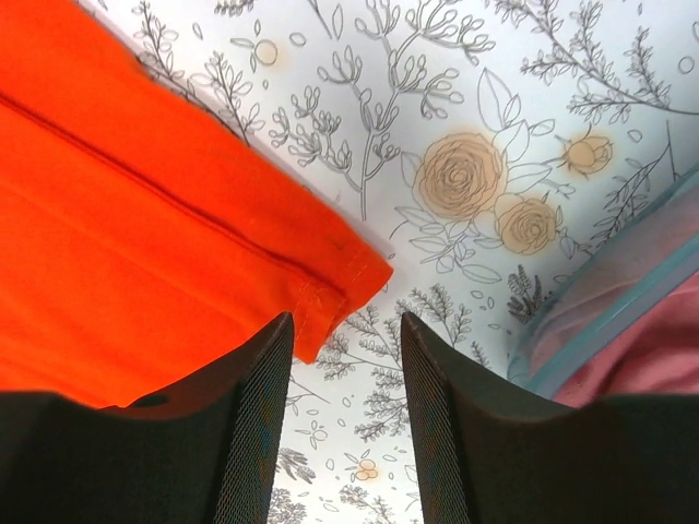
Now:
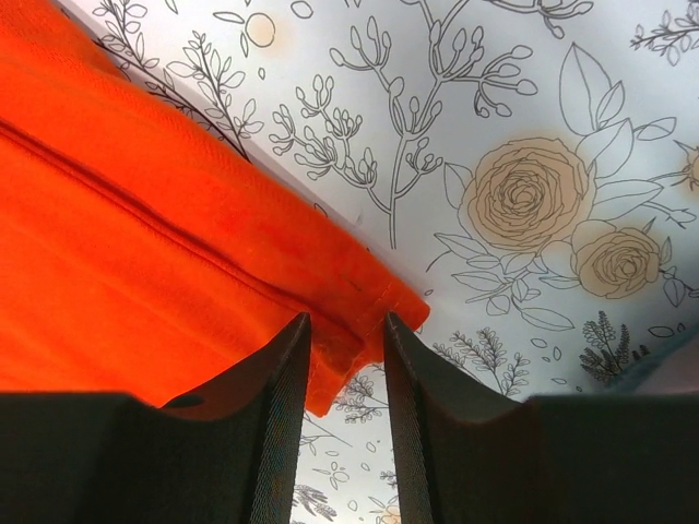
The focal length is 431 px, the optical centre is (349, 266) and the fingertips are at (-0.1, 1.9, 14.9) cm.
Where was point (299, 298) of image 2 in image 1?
[292, 261]
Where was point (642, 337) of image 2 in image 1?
[550, 285]
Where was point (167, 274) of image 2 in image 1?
[182, 245]
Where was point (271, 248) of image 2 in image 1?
[269, 220]
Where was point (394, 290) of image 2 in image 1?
[366, 255]
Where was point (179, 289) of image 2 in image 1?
[192, 258]
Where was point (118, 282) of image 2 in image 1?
[137, 254]
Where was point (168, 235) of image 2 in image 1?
[183, 212]
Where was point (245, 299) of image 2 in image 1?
[247, 263]
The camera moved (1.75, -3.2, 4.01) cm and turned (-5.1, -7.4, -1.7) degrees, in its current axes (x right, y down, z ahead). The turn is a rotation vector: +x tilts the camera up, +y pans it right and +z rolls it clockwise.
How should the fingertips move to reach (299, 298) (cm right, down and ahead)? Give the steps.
In image 1: (292, 261)
Lens distortion: small
Without the rotation = (292, 261) rotated by (5.1, 7.4, 1.7) degrees = (349, 222)
Disparity in y = 222 - 298 = -76 px
Pixels from centre = 222 - 266 = -44 px
Depth = (focal length * move down - pixels from centre * move ahead) / disparity = (431 * (-3.2) - (-44) * 4.01) / (-76) = (-1379.2 - (-176.44)) / (-76) = -1202.76 / (-76) = 15.8 cm
Right of the camera = (x - centre x) * depth / focal length = (299 - 349) * 15.8 / 431 = -1.8 cm
Down from the camera = (y - centre y) * depth / focal length = (298 - 266) * 15.8 / 431 = 1.2 cm
From the fingertips = (right, down, depth) - fingertips = (-1.8, 1.2, 15.8) - (-0.1, 1.9, 14.9) = (-1.7, -0.7, 0.9) cm
Would closing now pinch that exact spot? maybe
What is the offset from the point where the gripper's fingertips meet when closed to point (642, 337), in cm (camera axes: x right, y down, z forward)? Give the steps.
In image 1: (550, 285)
Lens distortion: small
Without the rotation = (550, 285) rotated by (5.1, 7.4, 1.7) degrees = (622, 254)
Disparity in y = 254 - 337 = -83 px
Pixels from centre = 254 - 266 = -12 px
Depth = (focal length * move down - pixels from centre * move ahead) / disparity = (431 * (-3.2) - (-12) * 4.01) / (-83) = (-1379.2 - (-48.12)) / (-83) = -1331.08 / (-83) = 16.0 cm
Right of the camera = (x - centre x) * depth / focal length = (642 - 349) * 16.0 / 431 = 10.9 cm
Down from the camera = (y - centre y) * depth / focal length = (337 - 266) * 16.0 / 431 = 2.6 cm
From the fingertips = (right, down, depth) - fingertips = (10.9, 2.6, 16.0) - (-0.1, 1.9, 14.9) = (11.0, 0.7, 1.1) cm
Would closing now pinch that exact spot? no
